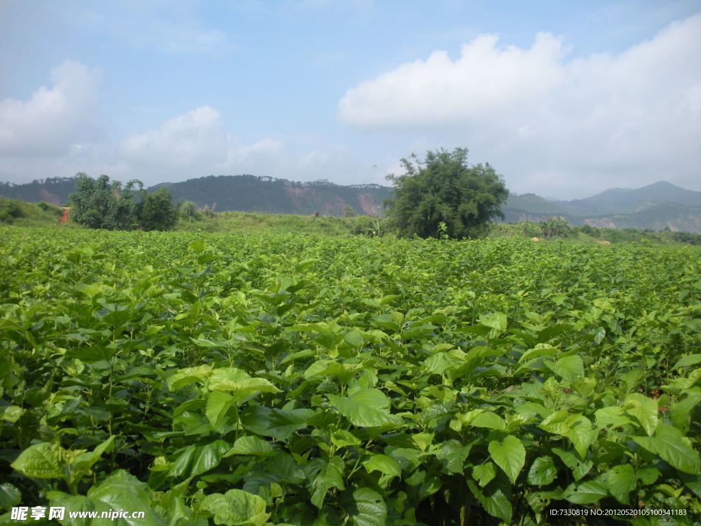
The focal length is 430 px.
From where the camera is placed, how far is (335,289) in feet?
13.5

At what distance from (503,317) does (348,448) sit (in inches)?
37.3

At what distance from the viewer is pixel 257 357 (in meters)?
1.99

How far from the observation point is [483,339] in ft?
6.91

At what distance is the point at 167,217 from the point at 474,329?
4181 centimetres

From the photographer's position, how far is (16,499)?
103 cm

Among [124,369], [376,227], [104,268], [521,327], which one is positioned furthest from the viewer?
[376,227]

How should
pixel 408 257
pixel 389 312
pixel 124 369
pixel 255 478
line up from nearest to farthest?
pixel 255 478 < pixel 124 369 < pixel 389 312 < pixel 408 257

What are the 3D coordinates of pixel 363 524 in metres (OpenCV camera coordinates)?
(0.04, 0.80, 1.30)

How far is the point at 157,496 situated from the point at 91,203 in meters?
43.6

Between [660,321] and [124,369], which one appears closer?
[124,369]

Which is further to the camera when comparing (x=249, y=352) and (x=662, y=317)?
(x=662, y=317)

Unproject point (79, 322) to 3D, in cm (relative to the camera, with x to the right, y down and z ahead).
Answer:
(-117, 26, 185)

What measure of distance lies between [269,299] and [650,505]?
154 cm

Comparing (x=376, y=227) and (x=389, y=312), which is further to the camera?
(x=376, y=227)

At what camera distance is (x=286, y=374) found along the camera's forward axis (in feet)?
5.23

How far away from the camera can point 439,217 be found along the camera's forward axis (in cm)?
2994

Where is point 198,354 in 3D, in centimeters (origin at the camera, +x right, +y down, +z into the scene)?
(-83, 50, 231)

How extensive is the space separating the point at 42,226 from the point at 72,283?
3648 centimetres

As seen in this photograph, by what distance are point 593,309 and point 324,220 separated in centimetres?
4695

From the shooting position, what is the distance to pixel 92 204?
3816cm

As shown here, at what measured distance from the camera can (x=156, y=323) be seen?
231cm

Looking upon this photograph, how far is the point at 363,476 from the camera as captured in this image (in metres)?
1.41
